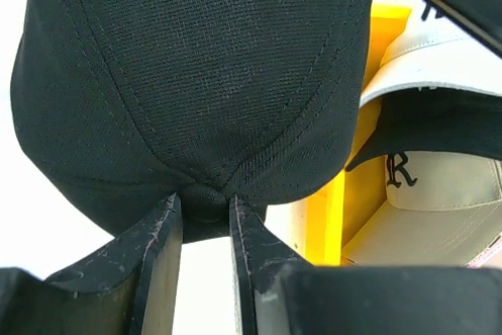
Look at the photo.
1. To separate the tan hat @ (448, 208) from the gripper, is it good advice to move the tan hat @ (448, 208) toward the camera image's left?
No
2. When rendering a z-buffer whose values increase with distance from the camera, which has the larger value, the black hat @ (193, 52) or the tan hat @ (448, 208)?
The tan hat
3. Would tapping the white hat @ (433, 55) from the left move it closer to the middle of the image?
No
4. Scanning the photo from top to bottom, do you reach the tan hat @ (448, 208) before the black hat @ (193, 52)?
No
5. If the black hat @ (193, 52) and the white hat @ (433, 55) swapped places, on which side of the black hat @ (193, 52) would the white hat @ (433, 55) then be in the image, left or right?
Left
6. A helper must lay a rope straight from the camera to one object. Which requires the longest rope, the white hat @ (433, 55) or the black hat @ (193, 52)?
The white hat
